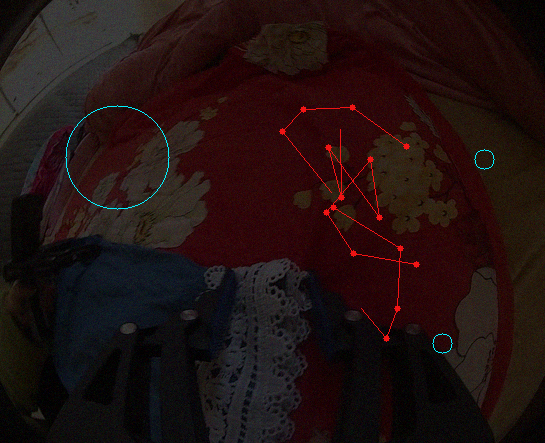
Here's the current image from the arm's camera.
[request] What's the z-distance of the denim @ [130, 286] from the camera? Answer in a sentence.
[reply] From the look of it, the denim @ [130, 286] is 13.8 centimetres from the camera.
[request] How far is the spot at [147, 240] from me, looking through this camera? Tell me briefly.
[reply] The spot at [147, 240] is at a depth of 18.0 centimetres.
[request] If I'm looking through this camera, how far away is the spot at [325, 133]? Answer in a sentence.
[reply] From the look of it, the spot at [325, 133] is 16.3 centimetres from the camera.
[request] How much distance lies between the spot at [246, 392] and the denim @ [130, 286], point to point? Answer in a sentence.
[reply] The straight-line distance between the spot at [246, 392] and the denim @ [130, 286] is 12.9 centimetres.
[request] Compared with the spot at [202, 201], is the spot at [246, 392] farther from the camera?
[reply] no
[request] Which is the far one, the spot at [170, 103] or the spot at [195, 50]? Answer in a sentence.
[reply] Checking the spot at [170, 103] against the spot at [195, 50], the farther from the camera turns out to be the spot at [170, 103].
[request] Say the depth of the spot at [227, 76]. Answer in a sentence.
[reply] The z-distance from the camera to the spot at [227, 76] is 32.3 centimetres.
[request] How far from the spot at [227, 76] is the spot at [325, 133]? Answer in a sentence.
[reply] As the crow flies, the spot at [325, 133] to the spot at [227, 76] is 29.1 centimetres.
